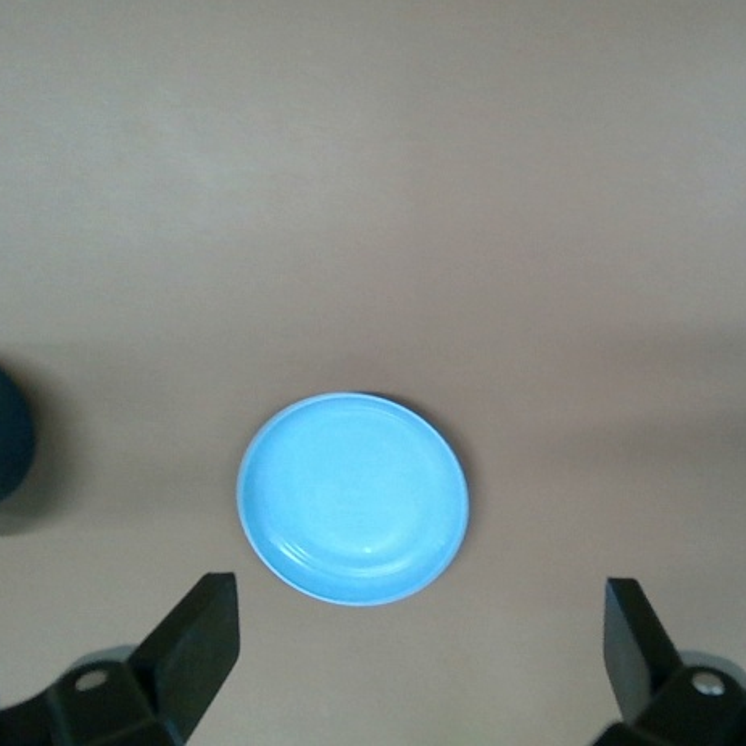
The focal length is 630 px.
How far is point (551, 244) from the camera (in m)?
0.51
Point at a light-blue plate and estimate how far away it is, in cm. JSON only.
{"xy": [352, 484], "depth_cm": 55.0}
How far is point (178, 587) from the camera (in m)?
0.58
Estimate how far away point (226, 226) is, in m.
0.51
